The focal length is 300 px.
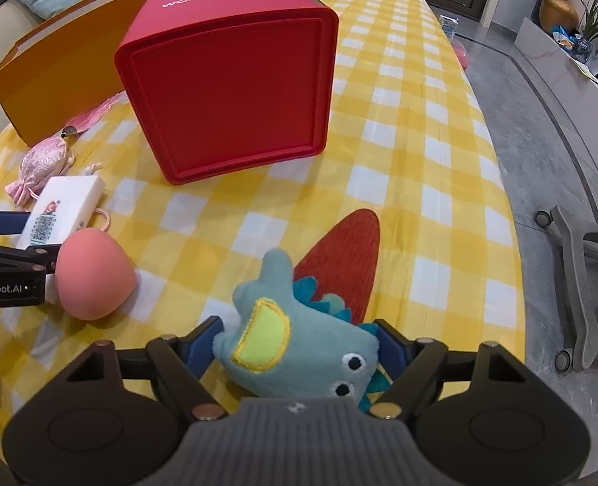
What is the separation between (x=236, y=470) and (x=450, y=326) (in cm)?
14.8

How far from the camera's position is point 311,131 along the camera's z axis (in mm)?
194

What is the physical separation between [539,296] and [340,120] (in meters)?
0.70

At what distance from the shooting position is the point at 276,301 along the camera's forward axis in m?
0.13

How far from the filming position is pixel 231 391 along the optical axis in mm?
135

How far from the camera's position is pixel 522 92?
3.490 feet

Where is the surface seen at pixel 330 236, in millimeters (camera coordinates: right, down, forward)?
(18, -4, 173)

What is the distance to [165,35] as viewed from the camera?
0.350ft

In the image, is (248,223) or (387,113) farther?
(387,113)

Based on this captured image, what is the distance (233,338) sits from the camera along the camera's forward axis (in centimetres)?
12.3

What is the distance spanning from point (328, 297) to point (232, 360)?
0.182ft

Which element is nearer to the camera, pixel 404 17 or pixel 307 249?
pixel 307 249

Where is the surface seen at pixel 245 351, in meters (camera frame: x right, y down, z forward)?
(-0.022, 0.045, 0.119)

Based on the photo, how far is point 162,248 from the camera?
0.17 m

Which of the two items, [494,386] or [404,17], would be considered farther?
[404,17]

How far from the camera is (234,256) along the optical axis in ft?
0.57

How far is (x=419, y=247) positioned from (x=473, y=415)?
13.3 centimetres
